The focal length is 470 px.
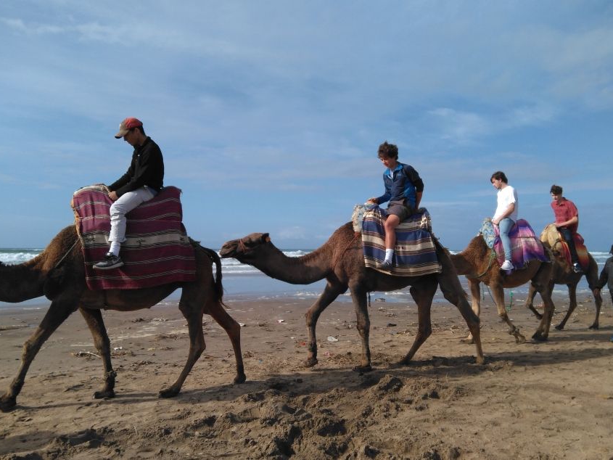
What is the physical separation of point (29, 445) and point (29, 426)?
1.81 ft

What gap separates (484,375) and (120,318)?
30.4 feet

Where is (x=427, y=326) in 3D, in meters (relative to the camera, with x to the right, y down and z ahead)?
(2.02, 1.62, 7.92)

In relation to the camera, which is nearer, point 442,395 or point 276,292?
point 442,395

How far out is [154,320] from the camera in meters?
12.2

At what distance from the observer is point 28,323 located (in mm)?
11344

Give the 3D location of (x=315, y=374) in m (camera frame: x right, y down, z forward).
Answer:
(0.14, 2.16, 7.06)

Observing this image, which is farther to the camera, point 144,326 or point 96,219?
point 144,326

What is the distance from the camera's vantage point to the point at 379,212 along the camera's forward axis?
7526 millimetres

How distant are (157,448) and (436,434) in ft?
8.84

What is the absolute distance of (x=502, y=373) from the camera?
7.11 meters

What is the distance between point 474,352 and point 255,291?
12686mm

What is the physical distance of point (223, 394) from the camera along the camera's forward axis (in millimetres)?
6036

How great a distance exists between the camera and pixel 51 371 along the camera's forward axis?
7300mm

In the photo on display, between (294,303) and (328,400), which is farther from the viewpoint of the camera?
(294,303)

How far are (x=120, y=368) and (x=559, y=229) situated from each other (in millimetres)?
10414

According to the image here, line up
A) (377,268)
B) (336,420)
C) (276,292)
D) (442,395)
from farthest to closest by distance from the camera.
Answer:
(276,292), (377,268), (442,395), (336,420)

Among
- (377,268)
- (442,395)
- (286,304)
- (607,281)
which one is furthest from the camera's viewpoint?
(286,304)

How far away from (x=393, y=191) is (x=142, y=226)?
395 centimetres

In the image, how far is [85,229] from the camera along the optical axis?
18.8ft

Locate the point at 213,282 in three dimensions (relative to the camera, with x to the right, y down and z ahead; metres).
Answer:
(-1.30, 0.74, 6.62)

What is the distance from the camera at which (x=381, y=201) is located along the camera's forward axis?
8058 millimetres

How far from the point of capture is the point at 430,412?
17.5 feet
